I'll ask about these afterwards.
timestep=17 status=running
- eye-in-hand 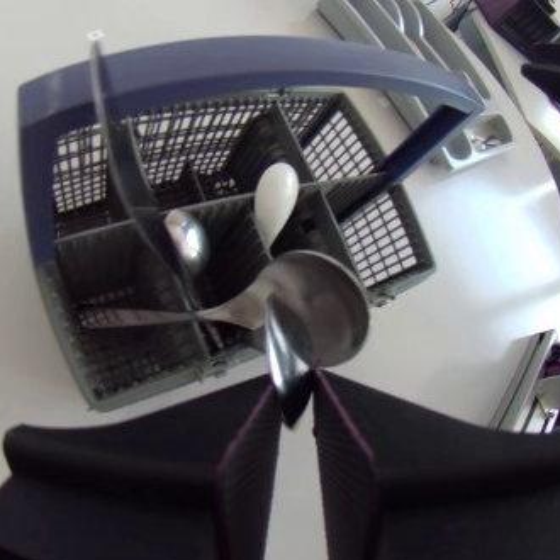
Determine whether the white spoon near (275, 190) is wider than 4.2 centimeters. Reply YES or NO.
NO
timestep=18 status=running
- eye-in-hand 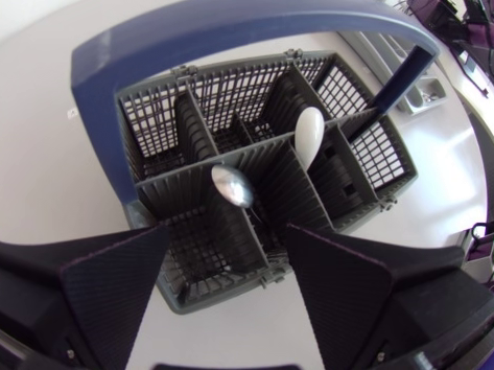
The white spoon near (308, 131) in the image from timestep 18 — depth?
The white spoon near (308, 131) in the image from timestep 18 sits about 15.2 centimeters away.
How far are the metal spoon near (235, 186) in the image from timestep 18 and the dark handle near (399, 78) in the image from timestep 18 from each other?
My estimate is 15.6 centimeters.
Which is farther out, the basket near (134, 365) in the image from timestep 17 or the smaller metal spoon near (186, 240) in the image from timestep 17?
That's the basket.
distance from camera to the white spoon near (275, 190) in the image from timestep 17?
19.2 centimeters from the camera.
